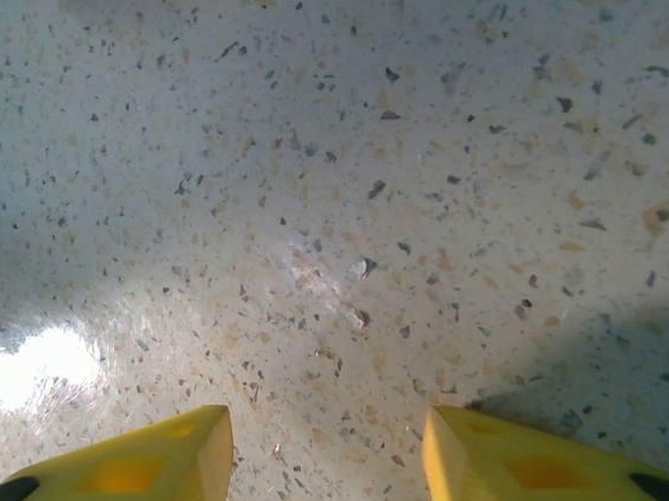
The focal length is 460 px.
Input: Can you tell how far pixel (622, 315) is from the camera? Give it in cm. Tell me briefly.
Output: 7.6 cm.
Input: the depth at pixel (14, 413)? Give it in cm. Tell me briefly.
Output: 16.5 cm or so.
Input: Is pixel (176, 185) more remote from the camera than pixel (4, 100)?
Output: no
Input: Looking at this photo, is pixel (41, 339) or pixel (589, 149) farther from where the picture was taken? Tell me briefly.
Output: I'd go with pixel (41, 339).
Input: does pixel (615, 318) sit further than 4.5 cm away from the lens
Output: yes
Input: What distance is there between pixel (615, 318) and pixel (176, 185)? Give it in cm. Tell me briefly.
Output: The distance is about 9.9 cm.
